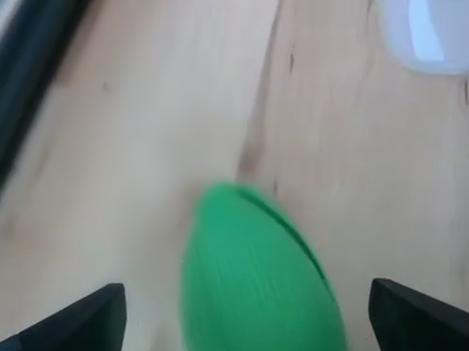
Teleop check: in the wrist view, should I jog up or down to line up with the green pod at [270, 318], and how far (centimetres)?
Down by 0.5 cm.
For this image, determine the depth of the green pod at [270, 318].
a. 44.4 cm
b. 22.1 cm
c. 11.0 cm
c
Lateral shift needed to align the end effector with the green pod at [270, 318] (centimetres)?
Right by 0.7 cm.
